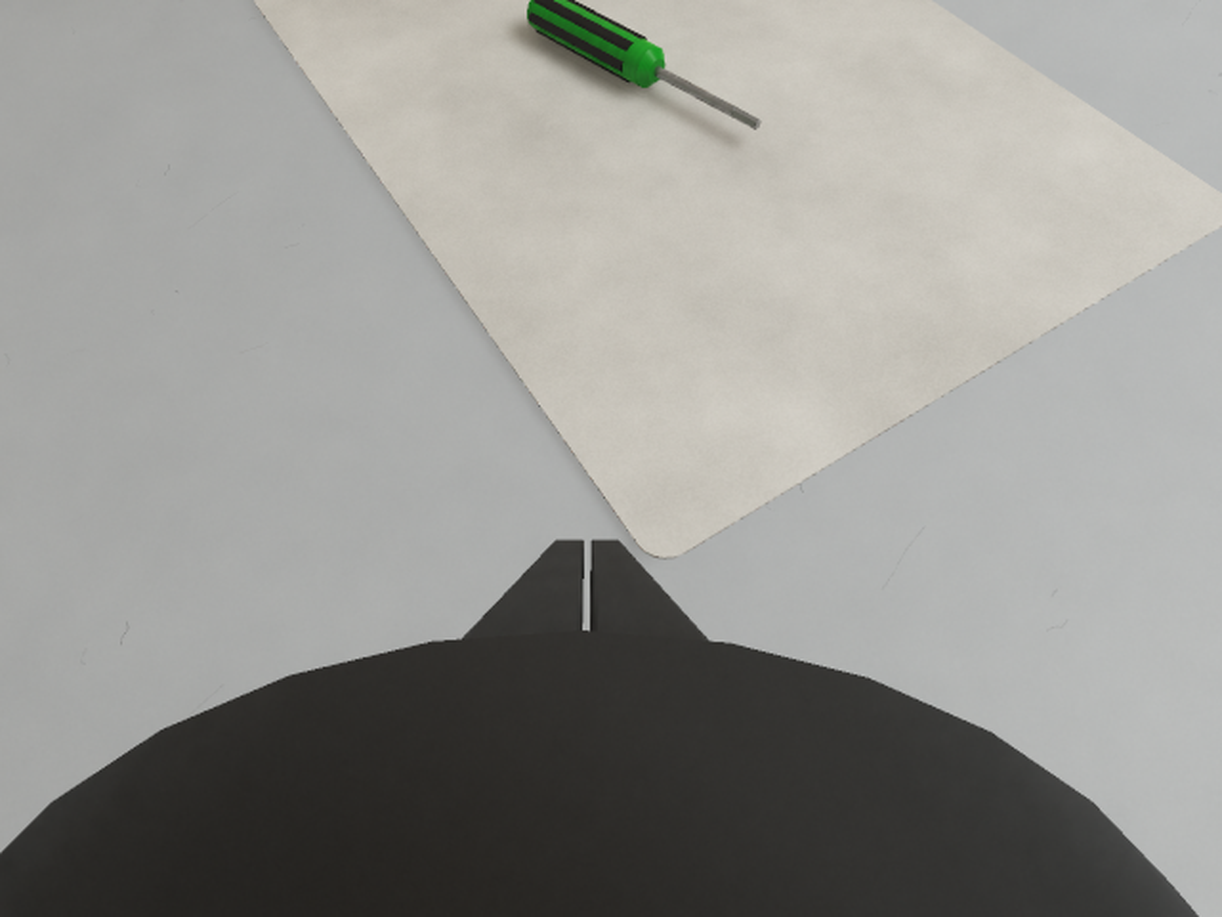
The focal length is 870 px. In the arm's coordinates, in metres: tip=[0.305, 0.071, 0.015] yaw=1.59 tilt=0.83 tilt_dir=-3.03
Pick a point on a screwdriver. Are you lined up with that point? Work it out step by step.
Screwdriver: pixel (617, 50)
Spot straight below the gripper: (619, 689)
Error right in the picture: about 0.002 m
Error up in the picture: about 0.221 m
Picture right, in the arm's axes = (cos(yaw), sin(yaw)) = (cos(1.59), sin(1.59)) = (-0.019, 1.000)
Picture up, in the arm's axes = (-sin(yaw), cos(yaw)) = (-1.000, -0.019)
Move = error right * picture right + error up * picture up = 0.002 * (-0.019, 1.000) + 0.221 * (-1.000, -0.019) = (-0.221, -0.002) m
Goal = tip + move = (0.305, 0.071) + (-0.221, -0.002) = (0.084, 0.069) m
Length of the move = sqrt((-0.221)^2 + (-0.002)^2) = 0.221 m
Lined up (within 0.02 m)? 0.221 >= 0.02, so no
